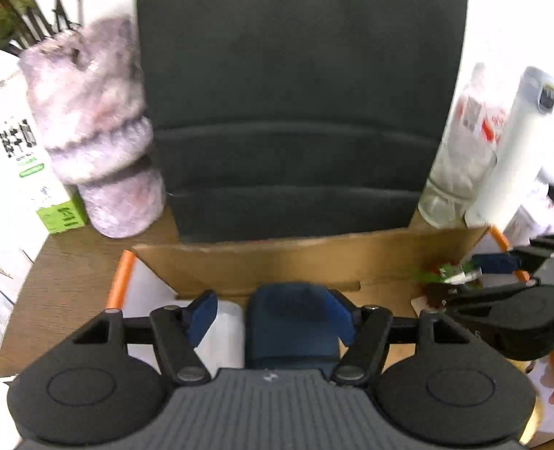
Q: Tell me the distance from the camera to pixel <250, 246>. Answer in centimeters. Reply in plain English.
A: The depth of pixel <250, 246> is 19.5 cm.
Q: Where along the depth axis is pixel <93, 295>, counting from the camera in centimeters? Reply in plain English.
A: The camera sees pixel <93, 295> at a depth of 23.0 cm.
Q: I'd like the distance from the camera to pixel <186, 369>. Answer in centimeters. Reply in plain English.
A: In camera coordinates, pixel <186, 369> has a depth of 6.0 cm.
Q: What's the depth to pixel <181, 23> in centimeters? Reply in plain English.
A: Along the camera's viewing axis, pixel <181, 23> is 14.2 cm out.
Q: Please report the distance between the lens and pixel <371, 238>. Answer in centimeters. Reply in plain English.
A: Relative to the camera, pixel <371, 238> sits at a depth of 19.8 cm.
